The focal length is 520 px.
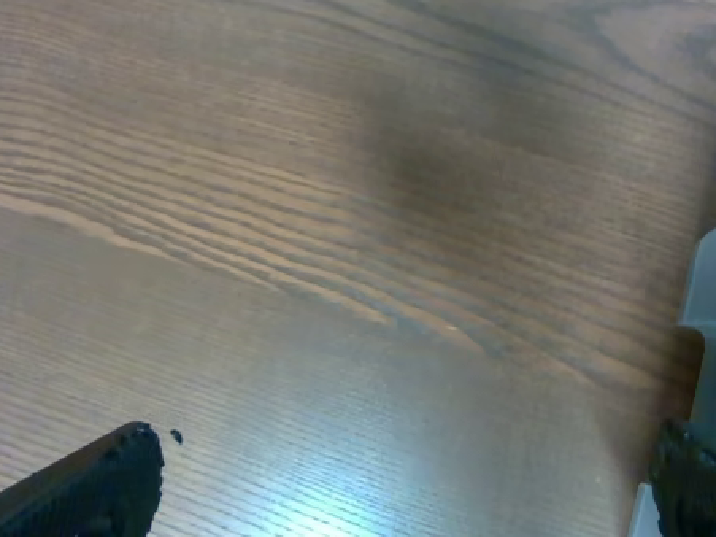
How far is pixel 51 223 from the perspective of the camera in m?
0.378

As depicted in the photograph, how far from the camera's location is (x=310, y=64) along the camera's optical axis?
0.381 m

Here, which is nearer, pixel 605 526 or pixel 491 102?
pixel 605 526

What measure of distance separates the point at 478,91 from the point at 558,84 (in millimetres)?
58

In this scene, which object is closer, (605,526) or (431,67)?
(605,526)

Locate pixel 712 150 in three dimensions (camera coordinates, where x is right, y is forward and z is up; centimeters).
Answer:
(24.9, 34.2, 8.3)

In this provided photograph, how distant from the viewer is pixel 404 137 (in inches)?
14.36

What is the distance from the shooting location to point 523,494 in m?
0.317

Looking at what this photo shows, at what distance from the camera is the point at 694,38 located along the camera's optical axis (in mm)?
357

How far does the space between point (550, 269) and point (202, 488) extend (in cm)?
26.8

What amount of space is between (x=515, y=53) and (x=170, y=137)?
0.846 feet

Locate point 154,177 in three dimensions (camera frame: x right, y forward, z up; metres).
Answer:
(-0.144, 0.377, 0.065)

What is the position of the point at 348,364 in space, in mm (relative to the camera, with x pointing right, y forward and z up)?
(-6, 341, -63)

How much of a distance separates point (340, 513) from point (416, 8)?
35.7 centimetres

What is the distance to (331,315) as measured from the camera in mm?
348

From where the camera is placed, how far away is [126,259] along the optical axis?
36.8cm

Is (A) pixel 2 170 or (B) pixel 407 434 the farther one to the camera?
(A) pixel 2 170

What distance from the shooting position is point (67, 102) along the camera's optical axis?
0.393 m

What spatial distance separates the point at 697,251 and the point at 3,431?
47.8cm

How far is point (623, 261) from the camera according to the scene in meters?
0.336

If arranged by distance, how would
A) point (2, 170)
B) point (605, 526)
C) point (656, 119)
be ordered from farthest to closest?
point (2, 170) → point (656, 119) → point (605, 526)

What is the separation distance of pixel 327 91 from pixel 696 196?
10.61 inches

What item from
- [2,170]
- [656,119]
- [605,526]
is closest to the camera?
[605,526]
